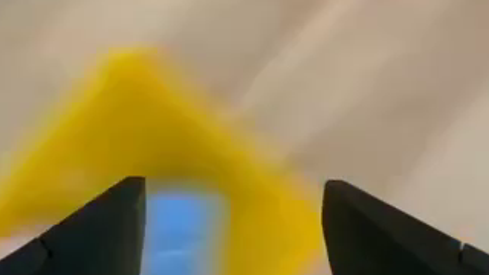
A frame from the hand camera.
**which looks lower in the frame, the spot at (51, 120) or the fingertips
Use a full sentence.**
In the frame, the fingertips appear lower than the spot at (51, 120).

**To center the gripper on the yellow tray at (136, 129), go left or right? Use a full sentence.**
To center on the yellow tray at (136, 129), the arm must translate left.

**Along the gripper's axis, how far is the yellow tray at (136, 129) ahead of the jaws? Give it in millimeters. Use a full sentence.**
The fingertips would draw level with the yellow tray at (136, 129) after a forward move of 128 millimeters.

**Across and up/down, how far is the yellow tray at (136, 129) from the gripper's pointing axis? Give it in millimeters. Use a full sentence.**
The in-plane displacement from the gripper axis to the yellow tray at (136, 129) amounts to 35 millimeters left and 34 millimeters down.

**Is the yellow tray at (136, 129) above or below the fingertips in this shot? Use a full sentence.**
The yellow tray at (136, 129) appears above the fingertips in the shot.

